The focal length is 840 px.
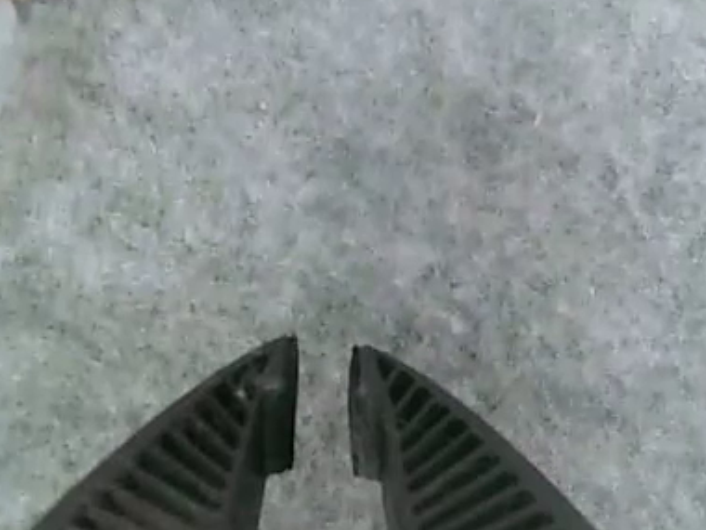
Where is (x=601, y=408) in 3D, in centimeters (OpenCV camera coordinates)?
(5.4, 3.1, 18.1)

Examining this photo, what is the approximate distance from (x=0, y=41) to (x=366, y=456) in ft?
0.348

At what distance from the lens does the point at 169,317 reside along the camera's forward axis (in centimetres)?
16.0

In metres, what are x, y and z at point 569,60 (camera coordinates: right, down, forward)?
(0.053, -0.050, 0.200)

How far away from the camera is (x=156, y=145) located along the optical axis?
0.547ft

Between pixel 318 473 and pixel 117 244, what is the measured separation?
0.058 metres

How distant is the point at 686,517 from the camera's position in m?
0.181

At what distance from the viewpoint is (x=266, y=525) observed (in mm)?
156

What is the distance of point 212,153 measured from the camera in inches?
6.68

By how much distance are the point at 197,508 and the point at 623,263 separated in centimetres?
12.6

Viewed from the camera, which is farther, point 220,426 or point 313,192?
point 313,192

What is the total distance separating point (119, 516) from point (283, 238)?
0.081 metres

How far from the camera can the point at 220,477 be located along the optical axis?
10.6 cm

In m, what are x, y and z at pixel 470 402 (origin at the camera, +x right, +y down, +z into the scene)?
(0.024, 0.028, 0.173)

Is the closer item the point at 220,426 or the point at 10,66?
the point at 220,426

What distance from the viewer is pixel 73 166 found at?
0.530ft

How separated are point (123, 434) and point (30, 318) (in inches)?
1.04

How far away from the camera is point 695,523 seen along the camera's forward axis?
181mm

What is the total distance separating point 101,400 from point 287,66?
3.06 inches

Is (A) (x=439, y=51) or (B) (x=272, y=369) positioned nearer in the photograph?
(B) (x=272, y=369)

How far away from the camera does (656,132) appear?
203 mm
